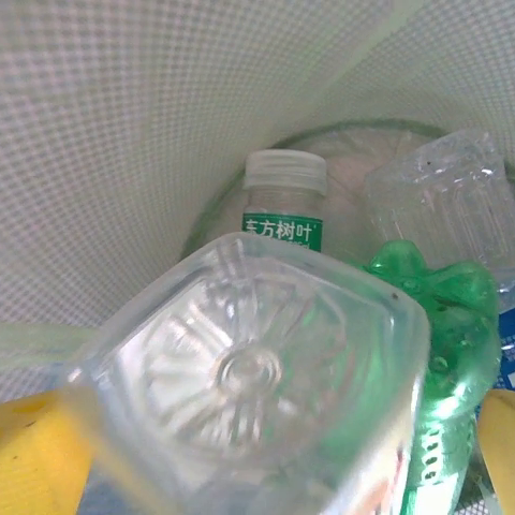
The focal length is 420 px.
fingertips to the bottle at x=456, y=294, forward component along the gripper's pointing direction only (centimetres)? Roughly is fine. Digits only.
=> 5
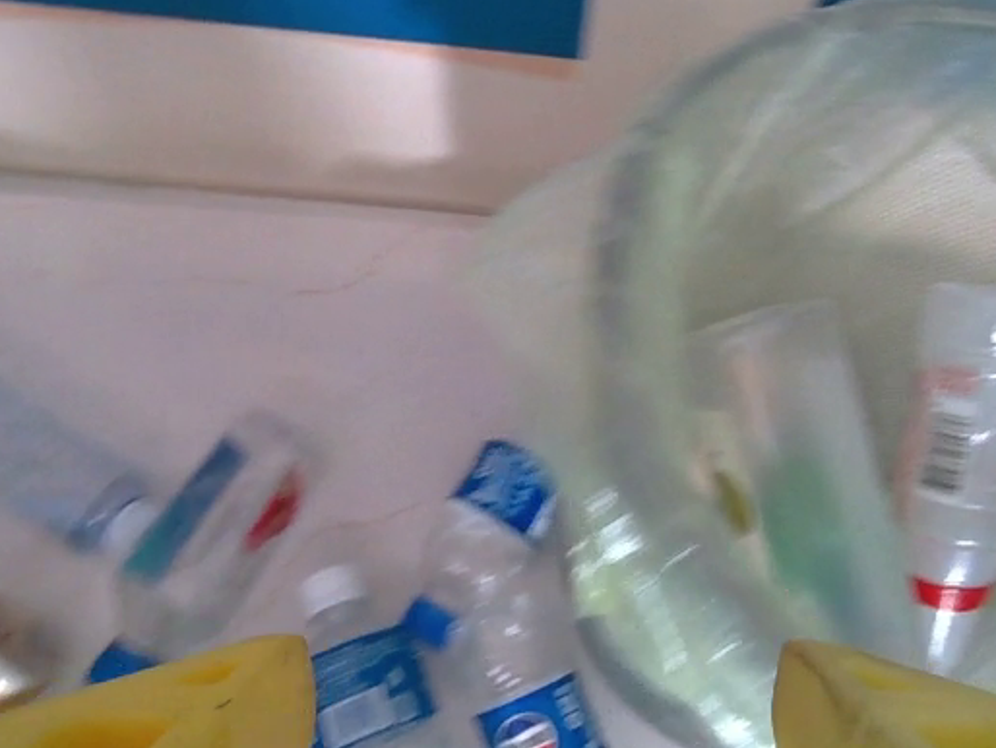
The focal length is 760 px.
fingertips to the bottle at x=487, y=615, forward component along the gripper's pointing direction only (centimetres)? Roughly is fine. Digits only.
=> 24
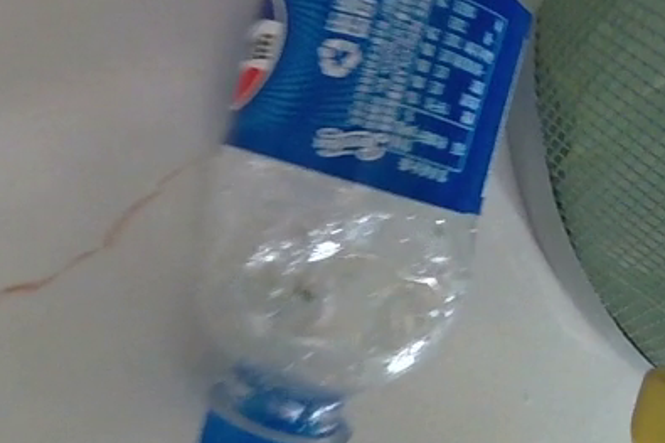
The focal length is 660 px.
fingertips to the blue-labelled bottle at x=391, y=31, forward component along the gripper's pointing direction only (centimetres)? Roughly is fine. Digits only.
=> 5
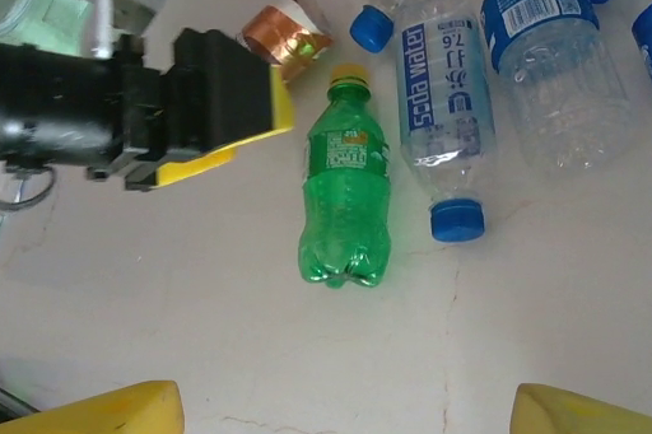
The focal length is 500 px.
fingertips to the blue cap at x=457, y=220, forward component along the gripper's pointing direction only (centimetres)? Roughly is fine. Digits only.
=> 20
